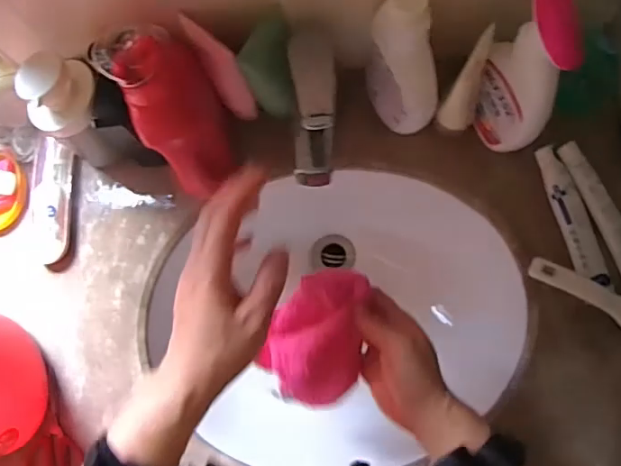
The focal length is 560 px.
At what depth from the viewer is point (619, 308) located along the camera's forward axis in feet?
1.68

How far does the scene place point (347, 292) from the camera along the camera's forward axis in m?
0.47

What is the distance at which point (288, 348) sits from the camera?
49.4cm

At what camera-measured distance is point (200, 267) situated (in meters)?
0.37

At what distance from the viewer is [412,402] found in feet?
1.44

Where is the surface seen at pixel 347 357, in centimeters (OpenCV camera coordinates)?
(3.3, 11.1, 48.7)

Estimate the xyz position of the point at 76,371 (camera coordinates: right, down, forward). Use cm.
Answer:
(-27.4, 16.1, 59.4)

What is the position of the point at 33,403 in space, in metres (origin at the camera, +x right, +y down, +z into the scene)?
(-0.312, 0.189, 0.544)

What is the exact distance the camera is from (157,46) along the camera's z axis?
419 millimetres

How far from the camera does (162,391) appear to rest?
0.35m

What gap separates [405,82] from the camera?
0.50 metres

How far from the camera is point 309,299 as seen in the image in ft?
1.59
